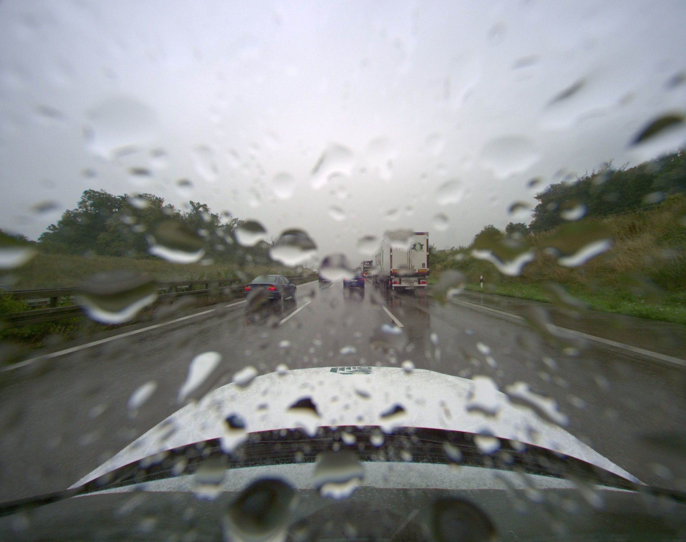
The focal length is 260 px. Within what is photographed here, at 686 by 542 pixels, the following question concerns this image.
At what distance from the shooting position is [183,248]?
251ft

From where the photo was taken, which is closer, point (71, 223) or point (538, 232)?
point (538, 232)

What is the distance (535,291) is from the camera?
43.6ft

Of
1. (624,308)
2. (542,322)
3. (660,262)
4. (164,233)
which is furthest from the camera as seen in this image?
(164,233)

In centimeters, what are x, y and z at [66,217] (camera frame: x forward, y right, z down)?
(7531, -8265, -1514)

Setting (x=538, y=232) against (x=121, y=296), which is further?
(x=538, y=232)

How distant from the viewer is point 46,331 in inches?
239

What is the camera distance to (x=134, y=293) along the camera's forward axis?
9.74 m

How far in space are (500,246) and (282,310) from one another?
2638 centimetres

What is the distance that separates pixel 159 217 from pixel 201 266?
17.2 m

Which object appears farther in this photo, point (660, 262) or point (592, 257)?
point (592, 257)

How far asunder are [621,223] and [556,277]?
227 inches

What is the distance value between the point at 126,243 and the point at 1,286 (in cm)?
7712

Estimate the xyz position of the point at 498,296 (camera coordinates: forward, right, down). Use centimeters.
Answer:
(1562, 915, 163)

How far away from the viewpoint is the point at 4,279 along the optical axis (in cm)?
518

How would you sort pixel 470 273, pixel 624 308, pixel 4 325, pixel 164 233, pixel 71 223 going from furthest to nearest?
1. pixel 71 223
2. pixel 164 233
3. pixel 470 273
4. pixel 624 308
5. pixel 4 325

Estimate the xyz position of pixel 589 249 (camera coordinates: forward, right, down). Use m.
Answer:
(15.77, 14.82, -1.21)

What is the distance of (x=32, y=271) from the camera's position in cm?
2799

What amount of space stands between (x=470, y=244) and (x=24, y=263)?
55.9 m

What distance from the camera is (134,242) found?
215ft

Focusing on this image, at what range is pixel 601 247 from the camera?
15098 millimetres

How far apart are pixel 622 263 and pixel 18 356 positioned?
21522mm

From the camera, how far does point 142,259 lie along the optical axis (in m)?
50.0
